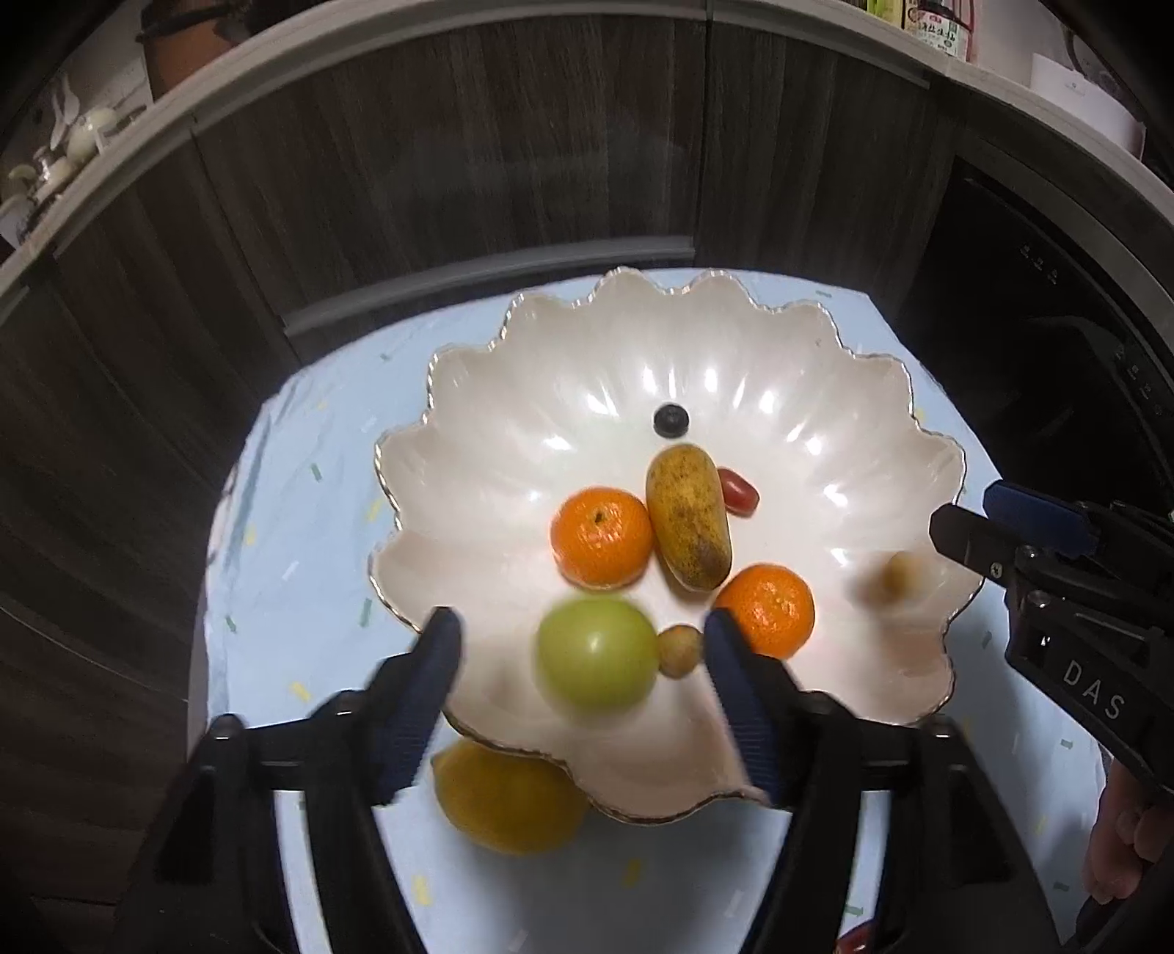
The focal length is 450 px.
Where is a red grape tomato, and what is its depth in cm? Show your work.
Pixel: (738, 490)
Opposite edges: (736, 473), (745, 518)
Span in the image = sqrt((745 - 736)^2 + (518 - 473)^2) = 46 px
Physical span ≈ 2.4 cm
Distance from the camera = focal length * physical span / span in the image = 450 * 2.4 / 46 = 23.5 cm
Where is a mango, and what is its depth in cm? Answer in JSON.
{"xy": [688, 518], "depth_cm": 17.8}
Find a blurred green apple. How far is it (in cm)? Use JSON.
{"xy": [596, 661], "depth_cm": 15.4}
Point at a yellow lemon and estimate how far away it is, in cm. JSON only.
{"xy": [509, 803], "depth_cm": 12.7}
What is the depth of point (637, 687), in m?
0.159
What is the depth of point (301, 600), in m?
0.215
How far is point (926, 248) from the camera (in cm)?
47.0
